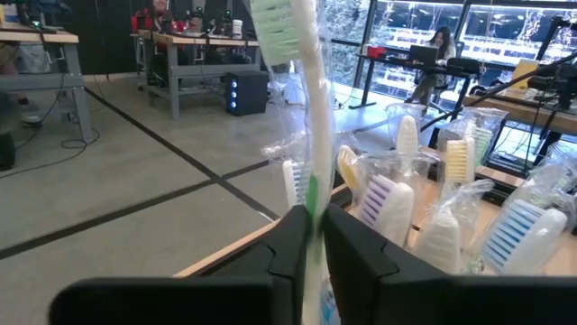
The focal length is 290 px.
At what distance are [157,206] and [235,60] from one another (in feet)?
8.298

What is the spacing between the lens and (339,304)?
83 millimetres

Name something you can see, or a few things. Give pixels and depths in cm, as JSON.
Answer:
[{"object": "white-and-green toothbrush", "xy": [318, 107], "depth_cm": 9.8}]

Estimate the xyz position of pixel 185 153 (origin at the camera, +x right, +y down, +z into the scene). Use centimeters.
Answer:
(-88.7, -9.5, 246.2)

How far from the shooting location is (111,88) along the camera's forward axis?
4044mm

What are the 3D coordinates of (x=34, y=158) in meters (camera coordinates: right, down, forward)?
(-1.900, -0.050, 2.143)

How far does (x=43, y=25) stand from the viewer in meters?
2.248

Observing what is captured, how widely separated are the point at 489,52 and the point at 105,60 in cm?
516.0

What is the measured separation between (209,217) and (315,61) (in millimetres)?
1752

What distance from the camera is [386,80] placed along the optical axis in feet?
14.546

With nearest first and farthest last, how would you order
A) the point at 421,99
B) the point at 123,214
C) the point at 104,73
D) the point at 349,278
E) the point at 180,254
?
1. the point at 349,278
2. the point at 180,254
3. the point at 123,214
4. the point at 421,99
5. the point at 104,73

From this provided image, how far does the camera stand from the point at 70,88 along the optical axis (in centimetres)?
231.3

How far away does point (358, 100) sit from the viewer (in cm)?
452.3

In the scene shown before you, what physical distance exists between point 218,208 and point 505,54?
3915mm

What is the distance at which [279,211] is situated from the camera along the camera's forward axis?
1861 mm

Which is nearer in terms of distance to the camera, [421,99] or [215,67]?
[215,67]

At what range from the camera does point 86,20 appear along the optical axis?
377.4 cm

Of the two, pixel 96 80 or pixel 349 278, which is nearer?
pixel 349 278
